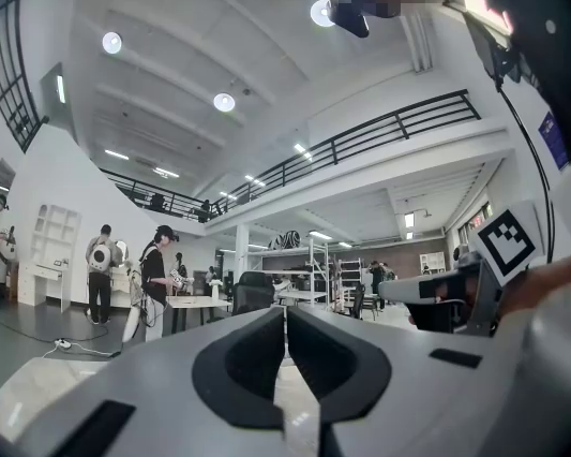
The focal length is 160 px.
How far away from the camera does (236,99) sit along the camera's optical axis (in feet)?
12.141

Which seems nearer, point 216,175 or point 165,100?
point 165,100

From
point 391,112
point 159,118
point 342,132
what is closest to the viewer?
point 391,112

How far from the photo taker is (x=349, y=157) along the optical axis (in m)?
2.560

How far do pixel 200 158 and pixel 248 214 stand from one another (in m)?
4.111

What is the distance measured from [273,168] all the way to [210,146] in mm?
3444

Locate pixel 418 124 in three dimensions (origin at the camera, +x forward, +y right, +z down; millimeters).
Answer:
(1875, 2127, -1624)

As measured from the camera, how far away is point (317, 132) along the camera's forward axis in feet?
10.464

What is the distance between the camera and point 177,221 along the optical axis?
4.438 meters

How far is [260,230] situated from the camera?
482.5cm

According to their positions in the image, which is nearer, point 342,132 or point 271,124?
point 342,132

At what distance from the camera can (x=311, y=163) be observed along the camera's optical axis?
3104 mm

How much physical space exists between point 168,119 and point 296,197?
4.883 m

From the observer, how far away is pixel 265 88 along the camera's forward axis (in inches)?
136.48

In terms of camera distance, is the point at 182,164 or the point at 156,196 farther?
the point at 182,164

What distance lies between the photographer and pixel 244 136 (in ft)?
15.447

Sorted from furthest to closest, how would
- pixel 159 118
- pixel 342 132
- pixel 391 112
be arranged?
1. pixel 159 118
2. pixel 342 132
3. pixel 391 112

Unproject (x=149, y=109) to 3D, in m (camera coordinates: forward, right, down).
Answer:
(3.271, -4.101, -3.575)

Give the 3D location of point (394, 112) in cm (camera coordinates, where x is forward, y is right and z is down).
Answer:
(206.3, 186.0, -194.4)

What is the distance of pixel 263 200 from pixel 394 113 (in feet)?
9.839

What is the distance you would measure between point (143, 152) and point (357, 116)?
297.09 inches

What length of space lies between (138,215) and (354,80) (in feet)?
18.539

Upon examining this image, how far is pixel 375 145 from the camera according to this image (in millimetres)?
2293
